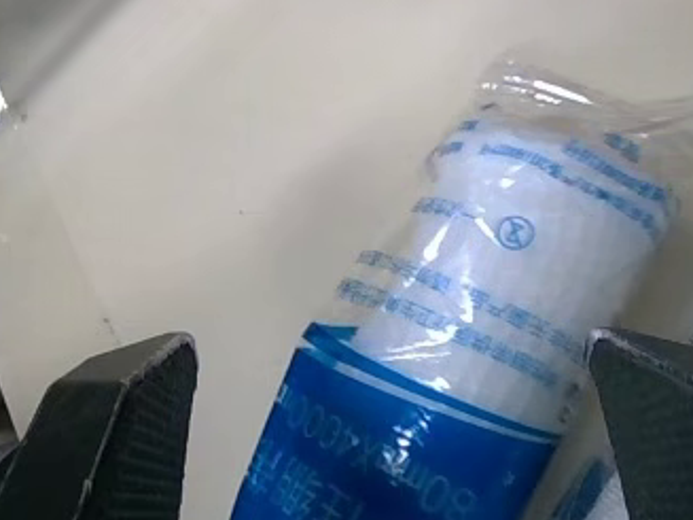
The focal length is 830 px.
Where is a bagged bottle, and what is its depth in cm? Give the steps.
Pixel: (422, 408)
Endpoints: (324, 314), (555, 445)
Apparent span = √((555 − 324)² + (445 − 314)²) = 266 px
Physical span ≈ 3.6 cm
Depth = focal length × physical span / apparent span = 830 × 3.6 / 266 = 11.2 cm
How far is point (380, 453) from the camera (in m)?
0.106
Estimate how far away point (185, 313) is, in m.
0.158
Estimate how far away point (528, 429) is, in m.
0.106
